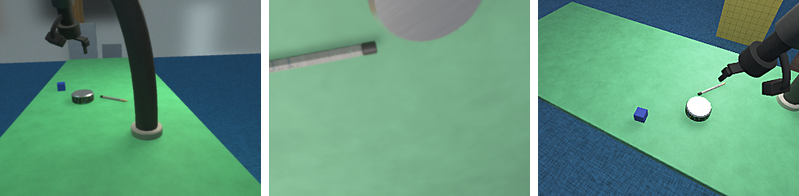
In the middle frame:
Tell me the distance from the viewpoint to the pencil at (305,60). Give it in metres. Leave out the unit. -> 0.291
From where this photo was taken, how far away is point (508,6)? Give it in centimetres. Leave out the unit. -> 30.2
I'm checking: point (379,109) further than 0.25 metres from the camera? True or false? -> True.
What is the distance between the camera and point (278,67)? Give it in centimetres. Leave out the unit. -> 29.0
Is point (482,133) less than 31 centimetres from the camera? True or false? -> False.
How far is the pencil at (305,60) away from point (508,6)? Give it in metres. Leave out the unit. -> 0.179
